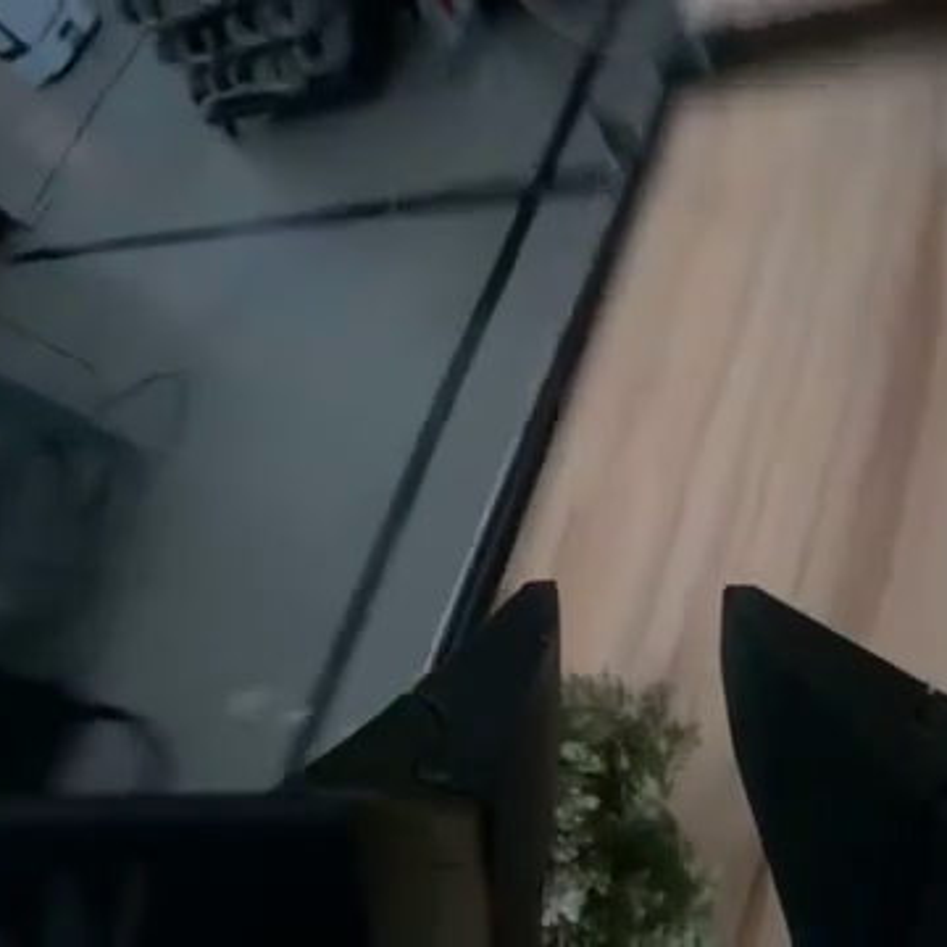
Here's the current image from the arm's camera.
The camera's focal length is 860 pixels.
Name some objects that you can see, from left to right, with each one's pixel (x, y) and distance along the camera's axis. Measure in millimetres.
- dumbbell rack: [240, 59]; 3378 mm
- green object: [622, 869]; 331 mm

